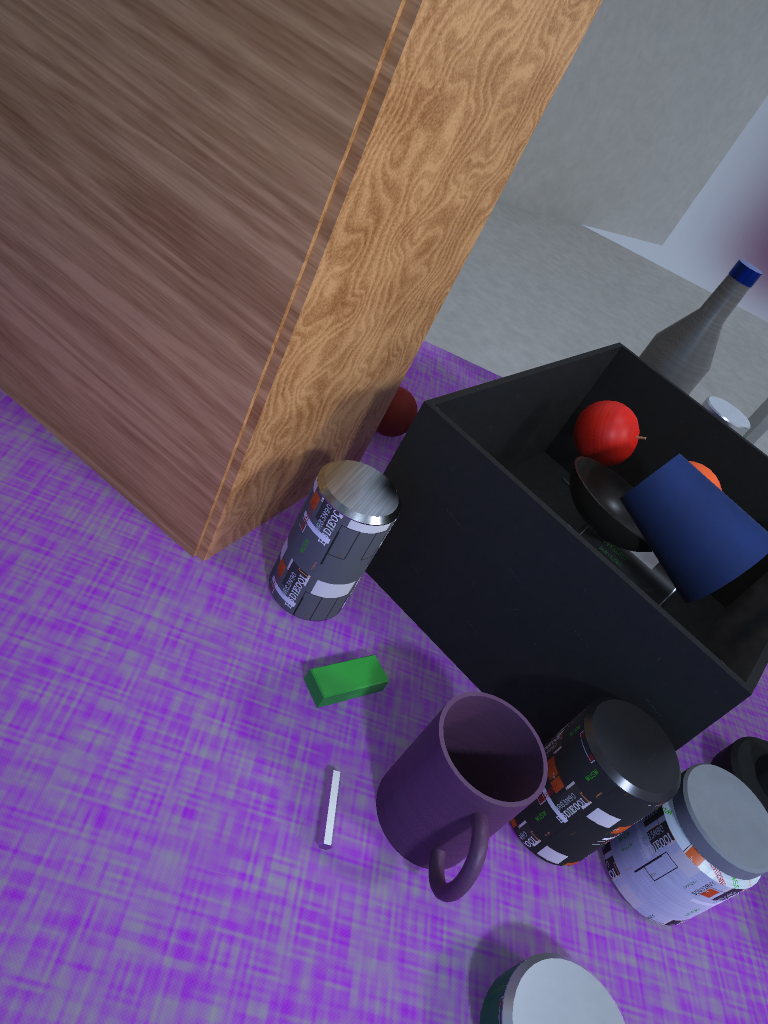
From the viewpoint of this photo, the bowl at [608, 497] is 73.9 cm away.
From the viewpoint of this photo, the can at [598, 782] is 45.0 cm away.
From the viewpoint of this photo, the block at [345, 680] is 52.7 cm away.
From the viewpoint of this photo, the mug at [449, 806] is 42.4 cm away.
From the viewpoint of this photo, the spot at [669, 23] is 394.5 cm away.
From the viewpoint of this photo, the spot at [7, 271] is 54.7 cm away.
